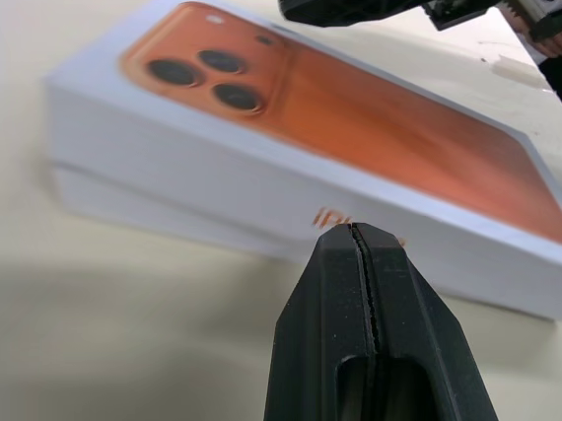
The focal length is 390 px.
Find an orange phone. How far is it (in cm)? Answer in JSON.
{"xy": [207, 59], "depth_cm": 12.3}
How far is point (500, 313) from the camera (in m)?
0.14
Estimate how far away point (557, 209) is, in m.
0.15
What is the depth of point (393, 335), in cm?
5.9
